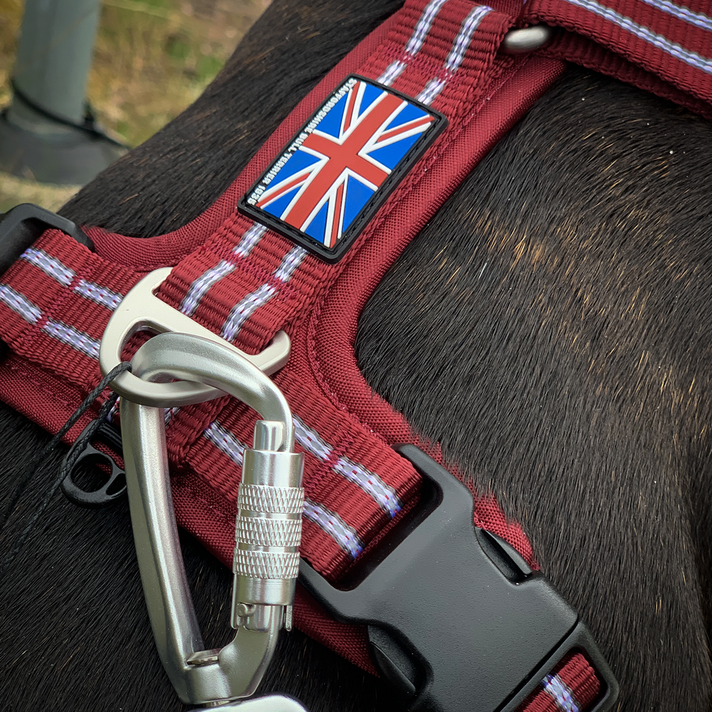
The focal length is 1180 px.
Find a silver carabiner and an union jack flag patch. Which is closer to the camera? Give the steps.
Silver carabiner: pixel (252, 527), depth ≈ 31.3 cm
Union jack flag patch: pixel (342, 167), depth ≈ 36.3 cm
Depths: 31.3 < 36.3
Closer to the camera: silver carabiner
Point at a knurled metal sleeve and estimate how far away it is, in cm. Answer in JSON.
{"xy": [266, 563], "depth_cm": 31.1}
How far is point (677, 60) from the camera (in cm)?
37.3
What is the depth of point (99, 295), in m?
0.359
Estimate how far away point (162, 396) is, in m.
0.326
